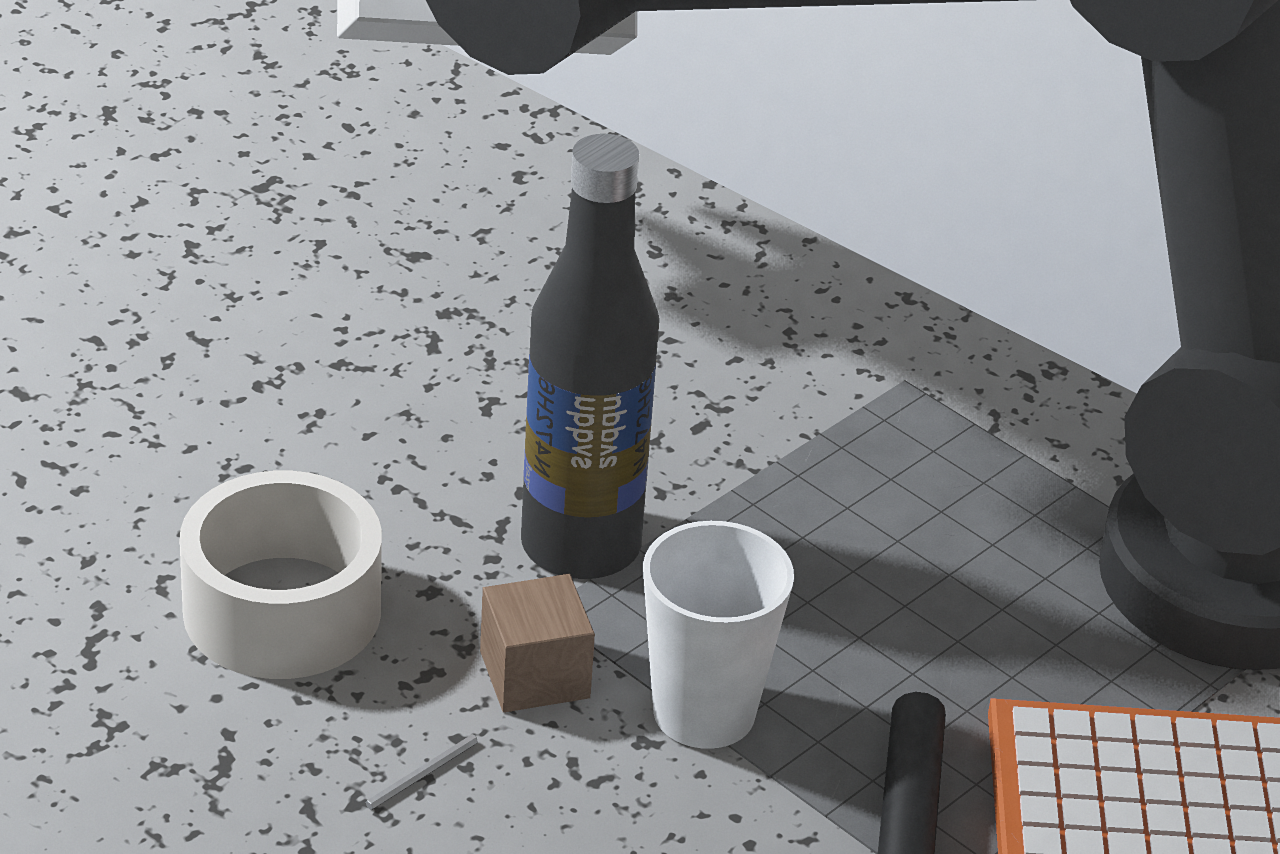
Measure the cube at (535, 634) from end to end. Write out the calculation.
Physical size ≈ 5.8 cm
Endpoints: (527, 580), (547, 704)
Apparent size = sqrt((547 - 527)^2 + (704 - 580)^2) = 126 px
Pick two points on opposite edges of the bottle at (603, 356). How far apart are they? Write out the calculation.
Physical size ≈ 5.8 cm
Endpoints: (530, 351), (655, 361)
Apparent size = sqrt((655 - 530)^2 + (361 - 351)^2) = 125 px
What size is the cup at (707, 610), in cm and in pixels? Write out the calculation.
Physical size ≈ 10.3 cm
Endpoints: (671, 737), (732, 523)
Apparent size = sqrt((732 - 671)^2 + (737 - 523)^2) = 223 px
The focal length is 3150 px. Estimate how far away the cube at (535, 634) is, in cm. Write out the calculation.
Distance = focal length * physical size / apparent size = 3150 * 5.8 / 126 = 145.0 cm
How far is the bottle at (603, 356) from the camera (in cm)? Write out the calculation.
Distance = focal length * physical size / apparent size = 3150 * 5.8 / 125 = 146.2 cm
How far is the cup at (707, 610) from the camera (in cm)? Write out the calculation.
Distance = focal length * physical size / apparent size = 3150 * 10.3 / 223 = 145.5 cm
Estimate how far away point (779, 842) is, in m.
1.41
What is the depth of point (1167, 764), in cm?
143.7
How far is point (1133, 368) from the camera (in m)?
1.99
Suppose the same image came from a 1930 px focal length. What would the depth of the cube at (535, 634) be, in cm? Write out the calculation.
Distance = focal length * physical size / apparent size = 1930 * 5.8 / 126 = 88.8 cm
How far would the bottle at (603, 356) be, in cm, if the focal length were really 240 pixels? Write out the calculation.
Distance = focal length * physical size / apparent size = 240 * 5.8 / 125 = 11.1 cm
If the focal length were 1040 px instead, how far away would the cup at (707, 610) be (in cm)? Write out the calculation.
Distance = focal length * physical size / apparent size = 1040 * 10.3 / 223 = 48.0 cm
